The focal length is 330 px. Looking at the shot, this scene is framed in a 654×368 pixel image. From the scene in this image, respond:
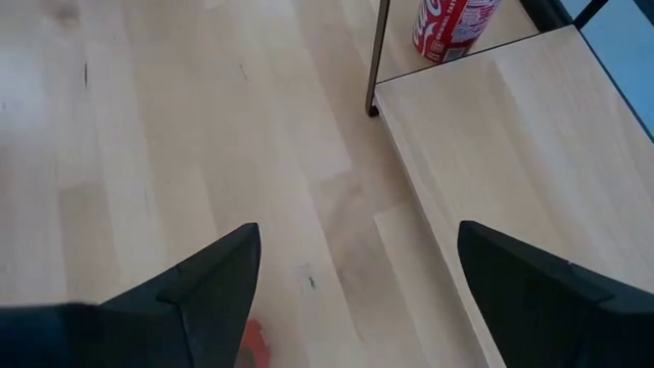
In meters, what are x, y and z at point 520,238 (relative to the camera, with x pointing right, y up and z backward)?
(0.148, -0.040, -0.252)

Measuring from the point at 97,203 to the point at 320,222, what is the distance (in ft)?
0.703

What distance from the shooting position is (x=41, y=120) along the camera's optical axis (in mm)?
344

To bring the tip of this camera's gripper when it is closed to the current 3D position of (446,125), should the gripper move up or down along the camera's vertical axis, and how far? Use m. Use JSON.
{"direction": "up", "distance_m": 0.070}

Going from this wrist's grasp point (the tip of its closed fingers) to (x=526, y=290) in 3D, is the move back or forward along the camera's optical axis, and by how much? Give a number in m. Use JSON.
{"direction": "back", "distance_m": 0.035}

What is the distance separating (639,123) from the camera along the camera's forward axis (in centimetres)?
27.5

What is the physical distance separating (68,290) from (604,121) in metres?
0.486

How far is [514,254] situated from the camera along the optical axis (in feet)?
0.265

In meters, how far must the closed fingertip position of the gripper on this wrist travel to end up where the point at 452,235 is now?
0.170

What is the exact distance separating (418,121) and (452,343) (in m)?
0.188

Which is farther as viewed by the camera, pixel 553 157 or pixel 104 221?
pixel 104 221

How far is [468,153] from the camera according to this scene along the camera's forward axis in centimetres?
27.3

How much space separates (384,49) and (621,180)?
9.54 inches

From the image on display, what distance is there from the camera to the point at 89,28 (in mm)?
377

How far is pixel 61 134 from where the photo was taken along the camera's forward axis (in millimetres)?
339

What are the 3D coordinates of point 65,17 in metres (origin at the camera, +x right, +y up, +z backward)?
(-0.302, 0.195, -0.383)

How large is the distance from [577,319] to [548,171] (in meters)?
0.247

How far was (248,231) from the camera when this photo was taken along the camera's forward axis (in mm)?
99

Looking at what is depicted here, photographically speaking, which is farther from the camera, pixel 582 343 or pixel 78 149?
pixel 78 149

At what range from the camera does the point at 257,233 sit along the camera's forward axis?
0.339 ft

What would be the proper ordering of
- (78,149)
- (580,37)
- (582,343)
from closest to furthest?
(582,343)
(580,37)
(78,149)

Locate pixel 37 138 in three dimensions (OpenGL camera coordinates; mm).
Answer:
(-296, 49, -338)

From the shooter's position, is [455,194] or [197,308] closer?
[197,308]

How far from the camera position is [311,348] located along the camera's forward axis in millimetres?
276

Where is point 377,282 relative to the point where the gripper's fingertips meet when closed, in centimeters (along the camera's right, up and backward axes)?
(3.4, -6.5, -18.1)

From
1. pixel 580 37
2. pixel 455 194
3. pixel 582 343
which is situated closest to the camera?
pixel 582 343

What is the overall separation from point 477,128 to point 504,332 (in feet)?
0.752
